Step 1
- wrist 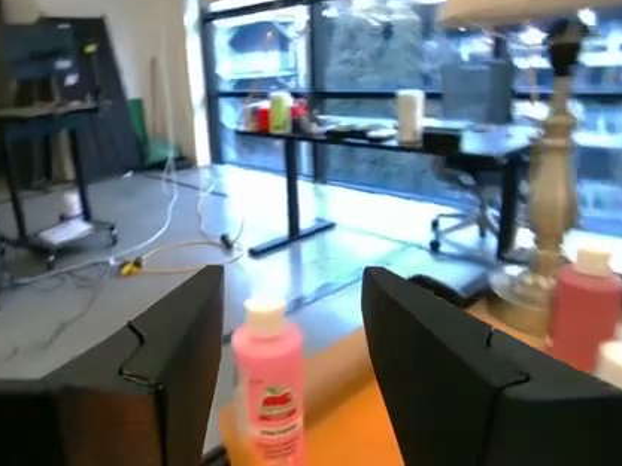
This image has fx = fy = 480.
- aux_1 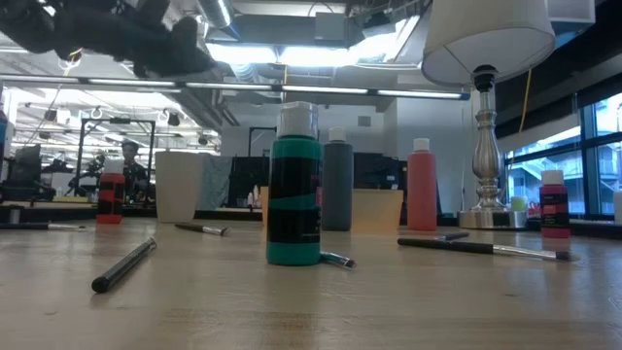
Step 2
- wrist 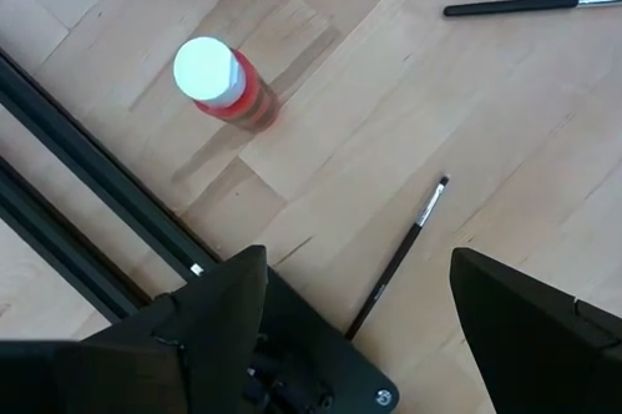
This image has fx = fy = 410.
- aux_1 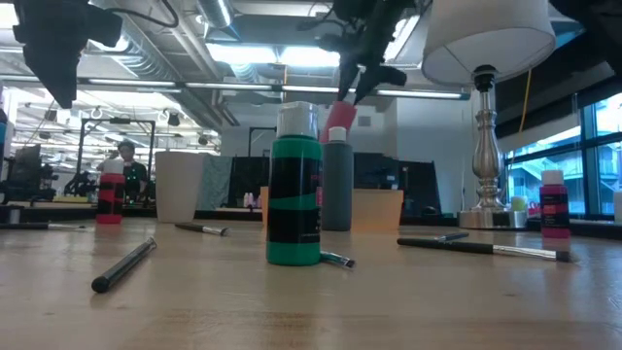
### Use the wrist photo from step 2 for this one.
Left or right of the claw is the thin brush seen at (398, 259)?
right

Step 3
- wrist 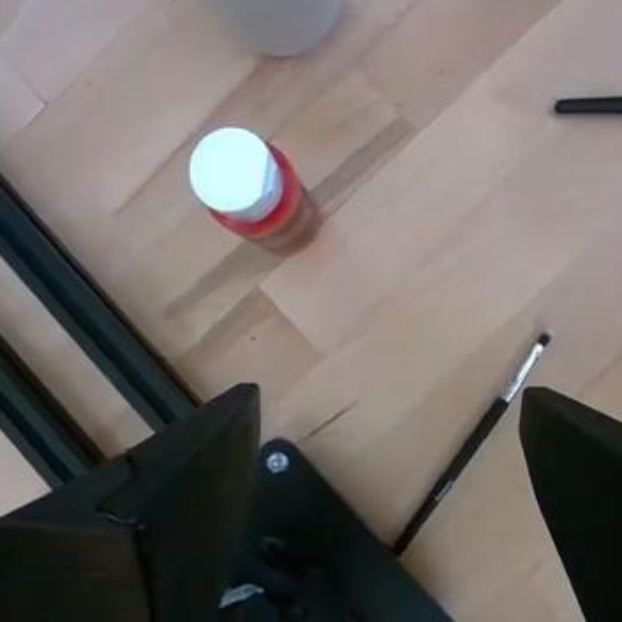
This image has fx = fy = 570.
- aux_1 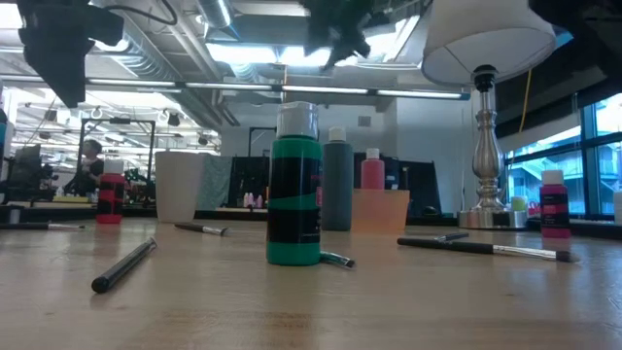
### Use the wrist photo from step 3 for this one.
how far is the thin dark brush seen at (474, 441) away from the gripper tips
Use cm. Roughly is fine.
17 centimetres

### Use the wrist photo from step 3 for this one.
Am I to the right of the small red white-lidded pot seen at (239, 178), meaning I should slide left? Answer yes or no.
yes

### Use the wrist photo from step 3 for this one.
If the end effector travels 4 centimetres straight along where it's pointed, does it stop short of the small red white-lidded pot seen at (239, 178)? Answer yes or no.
yes

